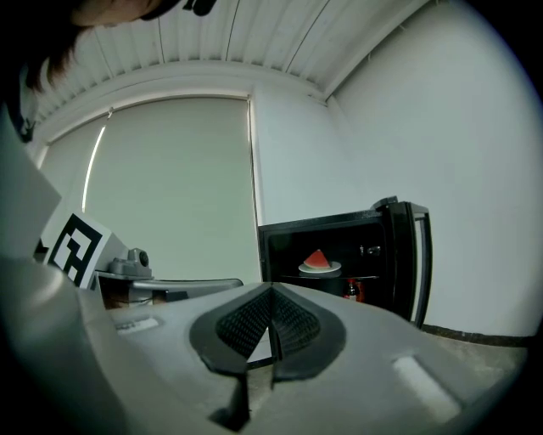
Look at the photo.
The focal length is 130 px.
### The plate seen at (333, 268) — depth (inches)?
15.3

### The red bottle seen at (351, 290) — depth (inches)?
14.5

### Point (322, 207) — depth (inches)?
38.1

